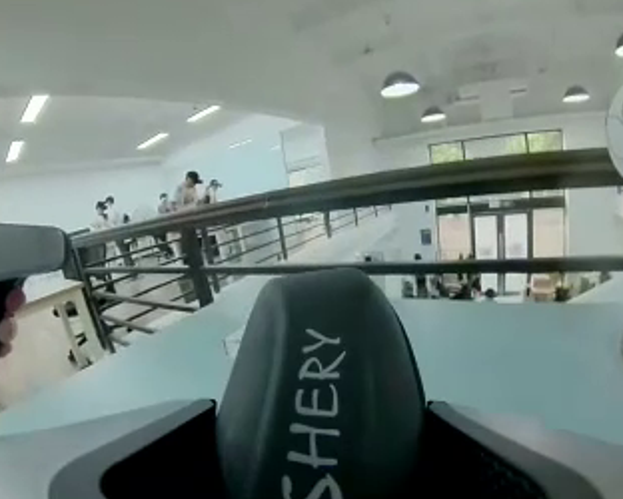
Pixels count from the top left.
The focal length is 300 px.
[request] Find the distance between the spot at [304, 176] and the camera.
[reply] Roughly 5.16 m from the viewpoint.
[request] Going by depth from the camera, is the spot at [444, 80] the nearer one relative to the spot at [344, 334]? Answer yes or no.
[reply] No.
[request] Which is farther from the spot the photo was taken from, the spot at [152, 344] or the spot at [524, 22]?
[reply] The spot at [524, 22] sits farther back.
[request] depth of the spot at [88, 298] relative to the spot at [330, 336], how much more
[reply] Approximately 1.74 m.
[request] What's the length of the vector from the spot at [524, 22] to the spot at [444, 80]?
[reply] Somewhere around 1.83 m.
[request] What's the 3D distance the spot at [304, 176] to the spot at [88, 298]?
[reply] Close to 3.97 m.
